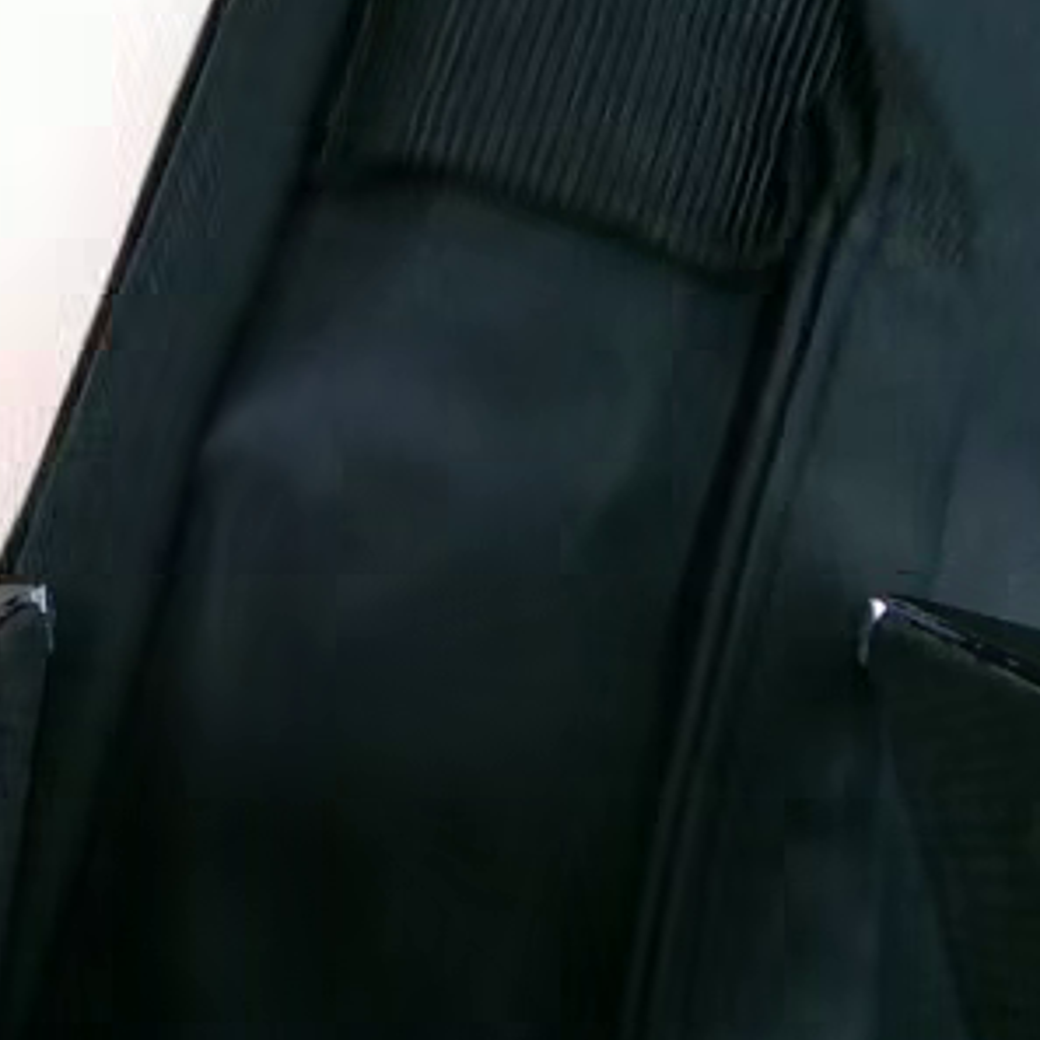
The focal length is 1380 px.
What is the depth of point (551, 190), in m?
0.111
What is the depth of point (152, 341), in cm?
10.2
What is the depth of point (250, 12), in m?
0.108
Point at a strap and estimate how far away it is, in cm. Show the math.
Position in the image: (618, 64)
Endpoints: (369, 6), (831, 121)
Size in the image = √((831 − 369)² + (121 − 6)²) = 476 px
Physical size ≈ 4.0 cm
Distance from the camera = focal length × physical size / size in the image = 1380 × 4.0 / 476 = 11.6 cm
